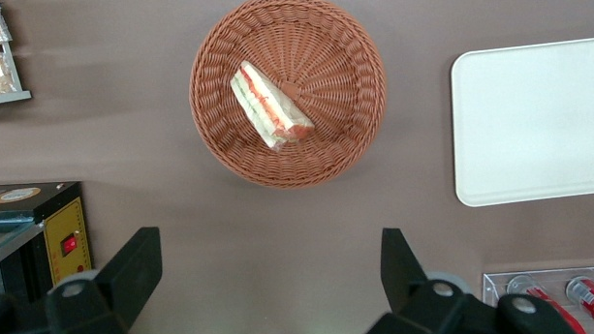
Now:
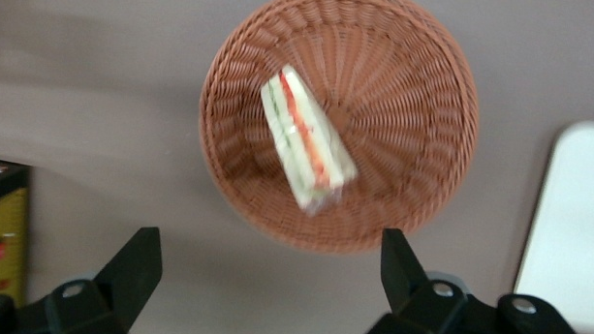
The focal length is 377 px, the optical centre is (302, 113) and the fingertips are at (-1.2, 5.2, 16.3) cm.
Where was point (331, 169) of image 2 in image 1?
[284, 118]
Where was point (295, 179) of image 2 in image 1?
[262, 132]
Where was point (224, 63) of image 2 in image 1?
[199, 69]
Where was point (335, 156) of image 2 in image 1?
[287, 111]
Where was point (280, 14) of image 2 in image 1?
[229, 26]
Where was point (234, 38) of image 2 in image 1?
[201, 50]
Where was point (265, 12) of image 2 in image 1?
[218, 27]
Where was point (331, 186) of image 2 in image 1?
[286, 128]
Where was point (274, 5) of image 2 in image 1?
[223, 21]
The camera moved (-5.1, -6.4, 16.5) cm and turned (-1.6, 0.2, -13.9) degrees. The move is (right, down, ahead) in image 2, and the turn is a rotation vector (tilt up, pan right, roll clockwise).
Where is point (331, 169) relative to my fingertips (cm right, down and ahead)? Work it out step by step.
Match in image 1: (284, 118)
Lens distortion: small
With the camera's turn undone = (284, 118) rotated by (1.6, -0.2, 13.9) degrees = (283, 103)
Parallax in y = 103 - 169 = -66 px
Pixels from centre = 103 - 113 = -10 px
Depth = (focal length * move down - pixels from centre * move ahead) / parallax = (377 * (-6.4) - (-10) * 16.5) / (-66) = (-2412.8 - (-165)) / (-66) = -2247.8 / (-66) = 34.1 cm
Right of the camera = (x - centre x) * depth / focal length = (331 - 302) * 34.1 / 377 = 2.6 cm
Down from the camera = (y - centre y) * depth / focal length = (169 - 113) * 34.1 / 377 = 5.1 cm
From the fingertips = (right, down, depth) - fingertips = (2.6, 5.1, 34.1) - (-1.2, 5.2, 16.3) = (3.8, -0.1, 17.8) cm
Between the fingers? no
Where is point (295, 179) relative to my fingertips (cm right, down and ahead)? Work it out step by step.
Match in image 1: (262, 132)
Lens distortion: small
With the camera's turn undone = (262, 132) rotated by (1.6, -0.2, 13.9) degrees = (259, 111)
Parallax in y = 111 - 179 = -68 px
Pixels from centre = 111 - 113 = -2 px
Depth = (focal length * move down - pixels from centre * move ahead) / parallax = (377 * (-6.4) - (-2) * 16.5) / (-68) = (-2412.8 - (-33)) / (-68) = -2379.8 / (-68) = 35.0 cm
Right of the camera = (x - centre x) * depth / focal length = (295 - 302) * 35.0 / 377 = -0.6 cm
Down from the camera = (y - centre y) * depth / focal length = (179 - 113) * 35.0 / 377 = 6.1 cm
From the fingertips = (right, down, depth) - fingertips = (-0.6, 6.1, 35.0) - (-1.2, 5.2, 16.3) = (0.6, 0.9, 18.7) cm
Between the fingers? no
